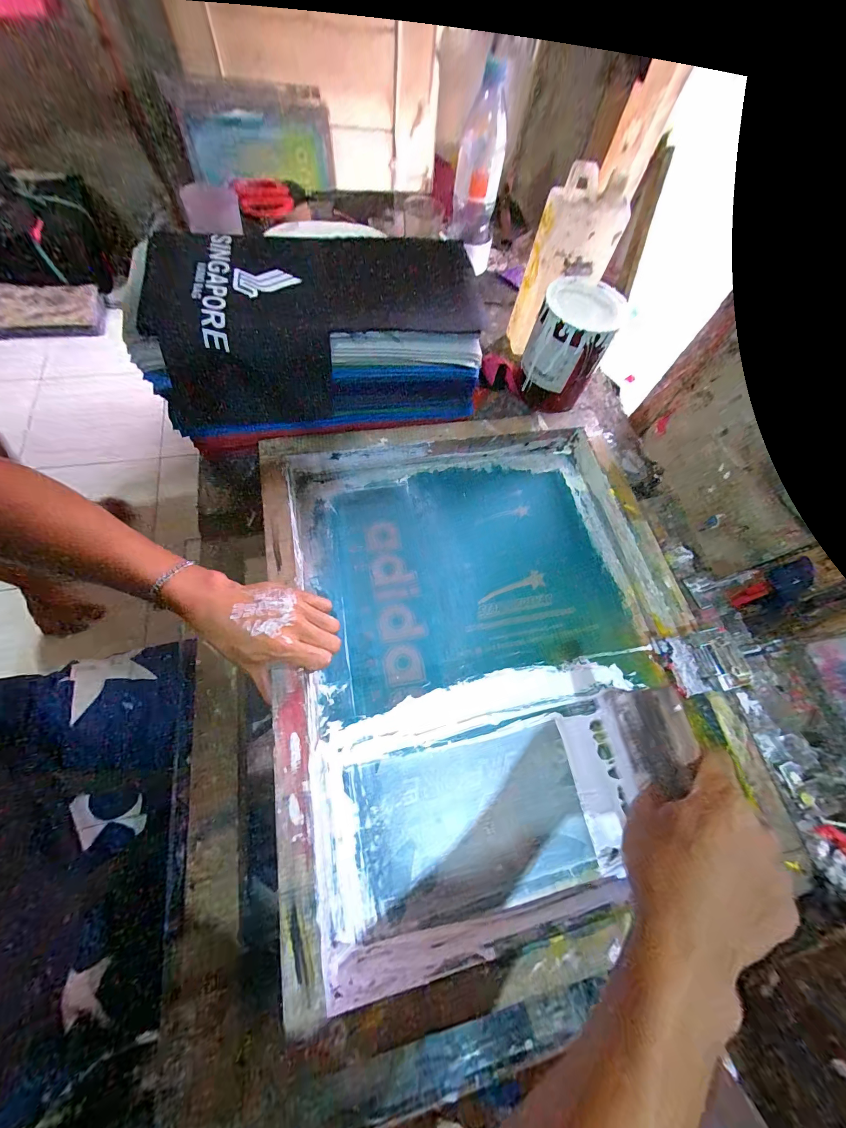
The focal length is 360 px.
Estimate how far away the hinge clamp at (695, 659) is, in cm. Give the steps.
Edge pixels: (666, 669), (742, 652)
Actual size ≈ 8.4 cm
Size in pixels = √((742 − 666)² + (669 − 652)²) = 78 px
Distance = focal length × actual size ÷ size in pixels = 360 × 8.4 ÷ 78 = 38.8 cm
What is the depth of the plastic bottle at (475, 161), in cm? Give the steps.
Edge pixels: (498, 56), (466, 244)
Actual size ≈ 31.8 cm
Size in pixels = √((498 − 466)² + (244 − 56)²) = 191 px
Distance = focal length × actual size ÷ size in pixels = 360 × 31.8 ÷ 191 = 59.9 cm
